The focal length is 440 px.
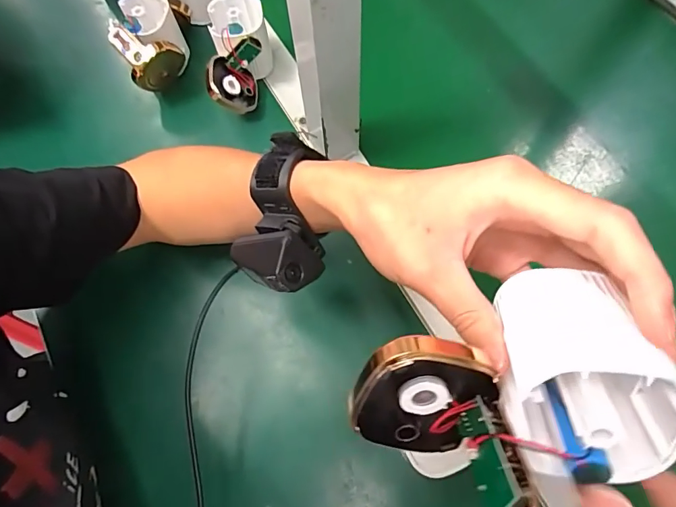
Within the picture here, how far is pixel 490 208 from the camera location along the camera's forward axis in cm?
17.4

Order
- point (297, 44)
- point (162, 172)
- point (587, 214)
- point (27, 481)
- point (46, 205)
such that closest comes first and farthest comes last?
1. point (587, 214)
2. point (27, 481)
3. point (46, 205)
4. point (162, 172)
5. point (297, 44)

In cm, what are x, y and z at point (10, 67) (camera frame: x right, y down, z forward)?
(-41.2, -23.4, 55.2)

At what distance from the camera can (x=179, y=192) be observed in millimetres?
325

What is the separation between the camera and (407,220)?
0.195 m

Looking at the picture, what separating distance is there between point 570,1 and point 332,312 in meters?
0.476

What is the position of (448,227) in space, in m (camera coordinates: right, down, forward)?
(0.047, -0.011, 0.185)

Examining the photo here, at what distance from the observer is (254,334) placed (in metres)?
0.391

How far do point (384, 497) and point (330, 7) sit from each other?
0.351 meters

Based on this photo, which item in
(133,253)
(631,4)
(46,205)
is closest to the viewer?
(46,205)

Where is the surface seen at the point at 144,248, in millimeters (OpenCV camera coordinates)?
(-167, -4, 379)

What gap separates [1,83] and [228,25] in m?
0.328

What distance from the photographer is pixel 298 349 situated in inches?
15.54

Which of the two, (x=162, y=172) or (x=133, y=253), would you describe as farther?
(x=133, y=253)

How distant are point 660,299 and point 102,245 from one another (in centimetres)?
31.5

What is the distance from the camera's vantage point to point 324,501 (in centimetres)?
34.1

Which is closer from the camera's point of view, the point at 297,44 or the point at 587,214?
the point at 587,214

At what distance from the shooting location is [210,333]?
381 millimetres

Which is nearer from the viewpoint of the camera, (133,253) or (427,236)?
(427,236)

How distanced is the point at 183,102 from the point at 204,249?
0.191 meters

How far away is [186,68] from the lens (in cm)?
50.3

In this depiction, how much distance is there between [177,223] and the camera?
1.101ft

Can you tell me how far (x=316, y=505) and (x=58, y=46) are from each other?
1.442m
